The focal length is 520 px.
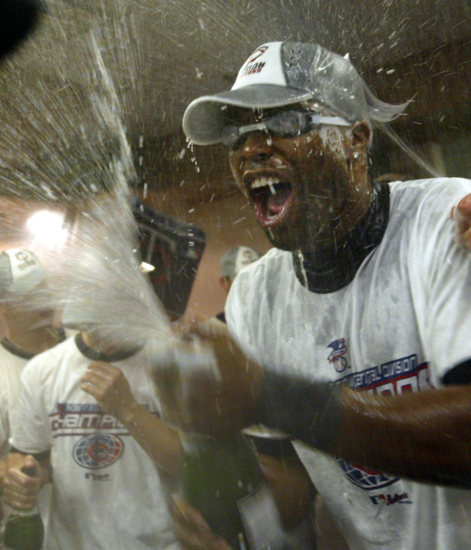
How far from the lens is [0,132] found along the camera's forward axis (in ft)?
3.18

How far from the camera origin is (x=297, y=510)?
67 cm

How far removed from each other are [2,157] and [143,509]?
0.67 metres

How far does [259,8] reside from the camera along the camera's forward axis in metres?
0.75

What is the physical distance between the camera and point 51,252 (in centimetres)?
81

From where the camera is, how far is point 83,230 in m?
0.81

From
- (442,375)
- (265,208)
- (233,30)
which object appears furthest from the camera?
(233,30)

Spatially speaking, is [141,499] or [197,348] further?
[141,499]

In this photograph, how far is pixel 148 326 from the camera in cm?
67

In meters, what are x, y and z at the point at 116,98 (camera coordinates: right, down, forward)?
(-0.20, -0.29, 0.85)

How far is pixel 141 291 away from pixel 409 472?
1.34ft

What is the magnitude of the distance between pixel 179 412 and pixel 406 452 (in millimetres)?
240

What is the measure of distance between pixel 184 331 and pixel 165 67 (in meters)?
0.45

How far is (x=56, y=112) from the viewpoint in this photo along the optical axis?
0.90 metres

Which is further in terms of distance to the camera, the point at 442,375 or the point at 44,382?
the point at 44,382

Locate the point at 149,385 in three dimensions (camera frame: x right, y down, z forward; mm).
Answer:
(-109, 141, 654)

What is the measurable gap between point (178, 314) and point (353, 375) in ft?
0.73

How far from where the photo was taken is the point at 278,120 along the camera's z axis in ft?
2.01

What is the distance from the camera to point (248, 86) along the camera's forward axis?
2.12 ft

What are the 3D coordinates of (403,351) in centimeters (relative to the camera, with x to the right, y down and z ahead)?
(18, 8, 57)

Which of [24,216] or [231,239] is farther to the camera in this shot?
[24,216]

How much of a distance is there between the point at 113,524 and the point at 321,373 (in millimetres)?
376

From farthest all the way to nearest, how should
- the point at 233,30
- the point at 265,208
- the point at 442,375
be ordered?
the point at 233,30, the point at 265,208, the point at 442,375
